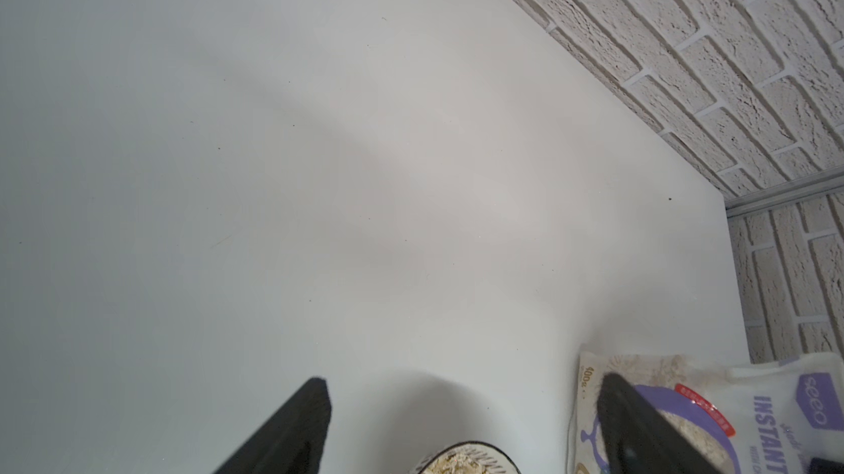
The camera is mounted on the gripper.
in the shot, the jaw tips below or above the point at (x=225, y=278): Below.
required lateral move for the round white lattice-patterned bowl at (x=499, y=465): Right.
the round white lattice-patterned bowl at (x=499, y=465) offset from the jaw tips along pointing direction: 67 mm.
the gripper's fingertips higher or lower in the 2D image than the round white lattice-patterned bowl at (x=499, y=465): Higher.
